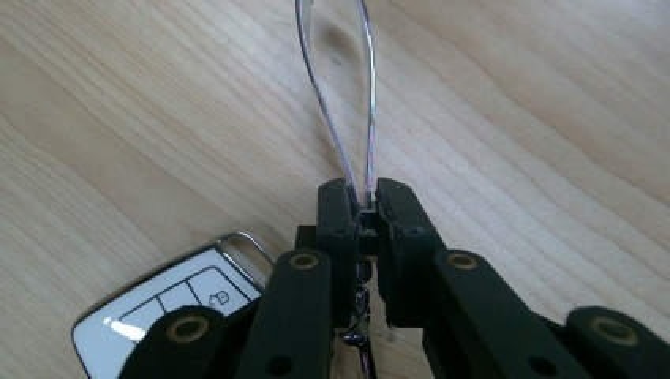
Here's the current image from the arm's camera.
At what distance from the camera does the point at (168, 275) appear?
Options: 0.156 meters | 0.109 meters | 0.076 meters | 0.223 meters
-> 0.109 meters
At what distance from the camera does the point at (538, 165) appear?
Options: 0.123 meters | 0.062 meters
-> 0.123 meters
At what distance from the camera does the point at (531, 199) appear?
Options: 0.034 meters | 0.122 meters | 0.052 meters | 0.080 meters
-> 0.122 meters
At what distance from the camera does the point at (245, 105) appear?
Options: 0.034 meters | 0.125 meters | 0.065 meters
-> 0.125 meters
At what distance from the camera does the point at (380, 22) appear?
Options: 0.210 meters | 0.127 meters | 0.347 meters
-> 0.127 meters
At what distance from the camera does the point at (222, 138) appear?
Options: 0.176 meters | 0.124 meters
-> 0.124 meters
